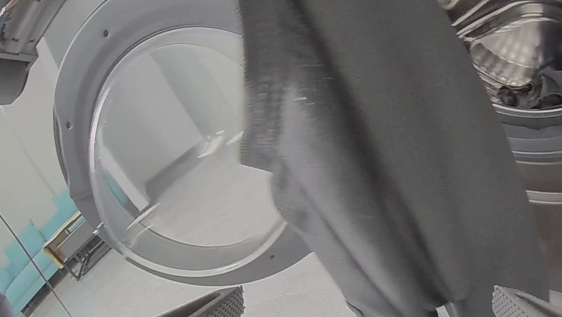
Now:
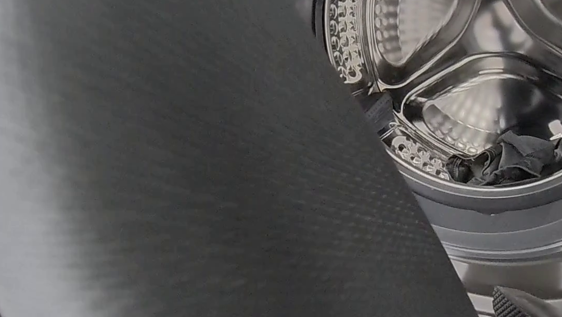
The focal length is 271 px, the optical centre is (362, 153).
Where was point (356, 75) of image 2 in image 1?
hidden
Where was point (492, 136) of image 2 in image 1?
[530, 71]
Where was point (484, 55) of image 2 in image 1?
[525, 1]
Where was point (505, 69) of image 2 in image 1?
[543, 13]
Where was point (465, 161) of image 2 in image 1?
[513, 91]
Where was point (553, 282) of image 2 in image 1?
out of view
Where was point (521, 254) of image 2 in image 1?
[559, 154]
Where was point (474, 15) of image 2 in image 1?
out of view
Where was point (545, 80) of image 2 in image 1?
out of view
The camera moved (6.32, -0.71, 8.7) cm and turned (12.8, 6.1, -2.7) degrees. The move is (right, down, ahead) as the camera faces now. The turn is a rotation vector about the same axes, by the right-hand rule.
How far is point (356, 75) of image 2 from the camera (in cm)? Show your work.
Match in image 1: hidden, so can't triangulate
Depth by eye ~ 51.8 cm
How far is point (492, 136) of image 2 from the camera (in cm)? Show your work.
Match in image 1: (530, 71)
Lens distortion: too large to triangulate
Depth by eye ~ 48.8 cm
